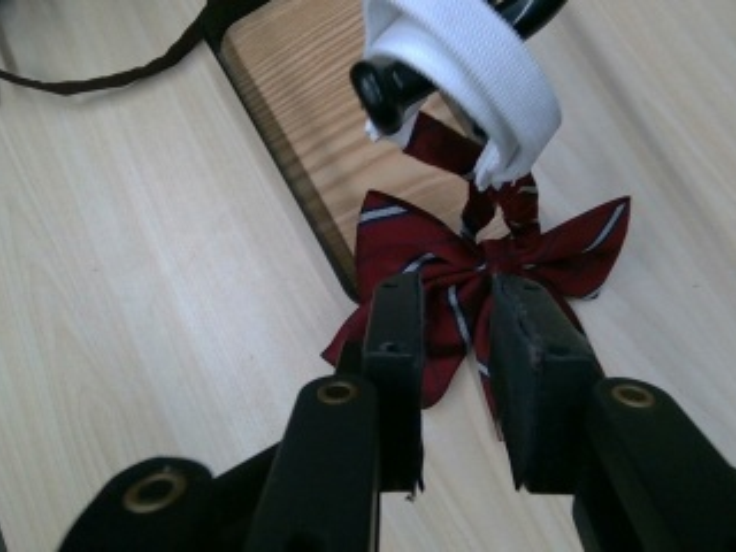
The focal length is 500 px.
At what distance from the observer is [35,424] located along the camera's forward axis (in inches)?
11.47

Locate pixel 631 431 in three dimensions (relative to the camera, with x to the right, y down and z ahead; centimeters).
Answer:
(3.3, 2.0, 6.1)

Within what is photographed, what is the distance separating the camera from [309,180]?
282 mm

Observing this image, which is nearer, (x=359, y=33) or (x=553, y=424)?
(x=553, y=424)

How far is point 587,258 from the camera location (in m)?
0.233

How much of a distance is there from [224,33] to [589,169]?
22.8 cm

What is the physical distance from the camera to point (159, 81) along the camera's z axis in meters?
0.315

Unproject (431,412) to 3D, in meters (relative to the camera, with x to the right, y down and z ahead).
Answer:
(0.034, 0.072, 0.261)

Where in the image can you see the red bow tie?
(564, 244)

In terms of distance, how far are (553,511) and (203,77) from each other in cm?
31.5

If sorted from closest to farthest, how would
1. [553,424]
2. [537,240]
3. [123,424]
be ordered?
1. [553,424]
2. [537,240]
3. [123,424]

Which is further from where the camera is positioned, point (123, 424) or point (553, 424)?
point (123, 424)

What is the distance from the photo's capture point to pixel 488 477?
0.252m

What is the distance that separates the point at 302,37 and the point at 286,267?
0.136 metres

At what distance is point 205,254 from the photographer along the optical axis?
293 mm

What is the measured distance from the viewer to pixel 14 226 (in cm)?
31.4

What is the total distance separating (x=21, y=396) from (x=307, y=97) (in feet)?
0.766

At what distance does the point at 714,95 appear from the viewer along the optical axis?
0.262 m
